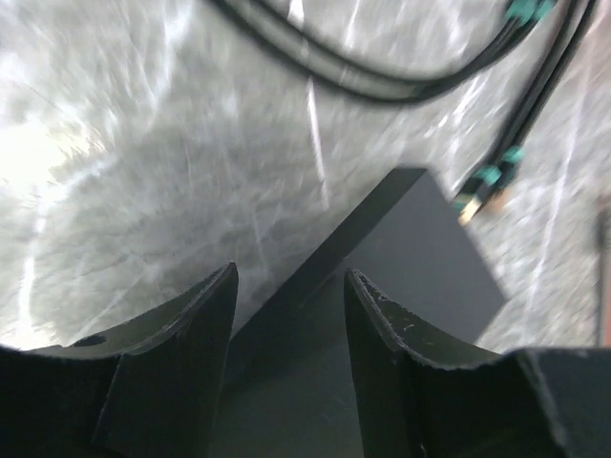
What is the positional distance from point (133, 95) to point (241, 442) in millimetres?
142

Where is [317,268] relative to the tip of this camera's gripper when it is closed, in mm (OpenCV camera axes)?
(12, -1, 18)

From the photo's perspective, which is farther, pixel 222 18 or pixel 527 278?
pixel 527 278

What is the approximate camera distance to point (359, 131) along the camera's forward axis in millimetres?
182

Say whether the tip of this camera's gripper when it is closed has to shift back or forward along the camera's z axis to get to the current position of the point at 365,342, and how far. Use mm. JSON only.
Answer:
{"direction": "back", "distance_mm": 53}

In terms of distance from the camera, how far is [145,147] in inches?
5.64

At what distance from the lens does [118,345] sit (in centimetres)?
7.2

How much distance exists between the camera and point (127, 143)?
0.140 metres

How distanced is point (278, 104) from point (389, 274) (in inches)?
3.58

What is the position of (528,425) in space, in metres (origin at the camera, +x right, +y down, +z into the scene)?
(0.020, 0.017, 0.033)

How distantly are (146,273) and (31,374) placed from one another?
0.366 feet

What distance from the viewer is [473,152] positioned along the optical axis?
0.712ft

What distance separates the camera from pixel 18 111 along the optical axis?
125mm

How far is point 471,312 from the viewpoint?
0.197 metres

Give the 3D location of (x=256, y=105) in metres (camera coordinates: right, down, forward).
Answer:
(-0.020, -0.054, 0.159)

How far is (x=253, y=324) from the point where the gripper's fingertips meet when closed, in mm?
32

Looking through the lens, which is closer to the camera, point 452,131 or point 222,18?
point 222,18

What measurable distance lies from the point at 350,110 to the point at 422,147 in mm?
48

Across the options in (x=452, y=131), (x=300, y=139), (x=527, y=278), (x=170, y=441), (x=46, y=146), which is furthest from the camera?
(x=527, y=278)

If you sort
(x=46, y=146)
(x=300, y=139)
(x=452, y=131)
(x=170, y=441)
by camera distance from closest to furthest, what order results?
(x=170, y=441) → (x=46, y=146) → (x=300, y=139) → (x=452, y=131)

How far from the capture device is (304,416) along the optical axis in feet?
0.523

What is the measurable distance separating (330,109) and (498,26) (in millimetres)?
122

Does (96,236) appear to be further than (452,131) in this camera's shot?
No

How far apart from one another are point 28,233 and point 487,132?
9.14 inches

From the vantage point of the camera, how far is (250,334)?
0.159 metres

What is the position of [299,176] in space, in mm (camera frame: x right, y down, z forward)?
(-2, -25, 172)

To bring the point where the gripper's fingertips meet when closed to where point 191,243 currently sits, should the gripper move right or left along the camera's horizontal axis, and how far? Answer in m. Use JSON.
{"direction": "left", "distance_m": 0.041}
